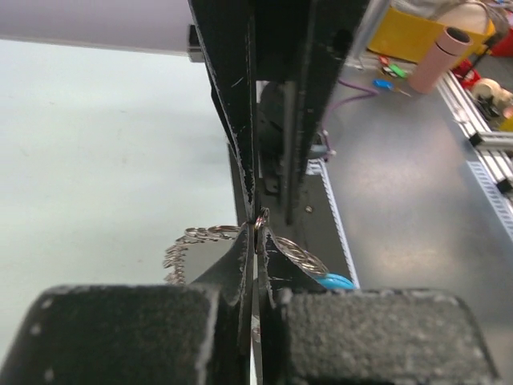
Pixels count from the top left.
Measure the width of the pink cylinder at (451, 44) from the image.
Roughly 2.5 inches.
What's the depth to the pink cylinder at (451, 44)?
Roughly 25.8 inches.
